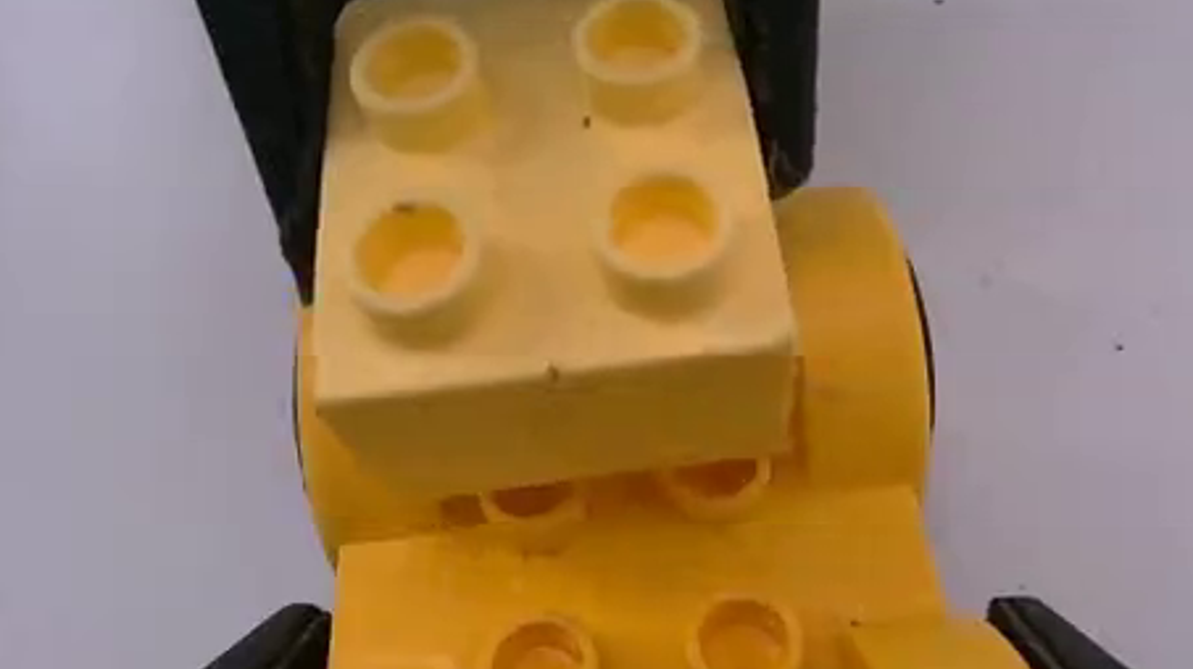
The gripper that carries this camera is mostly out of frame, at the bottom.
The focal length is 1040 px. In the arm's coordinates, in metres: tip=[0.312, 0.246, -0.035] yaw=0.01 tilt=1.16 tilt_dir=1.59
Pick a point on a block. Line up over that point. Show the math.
Block: pixel (543, 204)
Spot straight below the gripper: (671, 662)
Offset right in the image ≈ -0.009 m
Offset up in the image ≈ 0.018 m
Image right, in the arm's axes = (cos(yaw), sin(yaw)) = (cos(0.01), sin(0.01)) = (1.000, 0.010)
Image up, in the arm's axes = (-sin(yaw), cos(yaw)) = (-0.010, 1.000)
Move = offset right × image right + offset up × image up = -0.009 × (1.000, 0.010) + 0.018 × (-0.010, 1.000) = (-0.009, 0.018) m
Goal = tip + move = (0.312, 0.246) + (-0.009, 0.018) = (0.303, 0.264) m
Length of the move = √((-0.009)² + 0.018²) = 0.02012 m
Lined up to begin with (within 0.02 m)? 0.02012 ≥ 0.02, so no
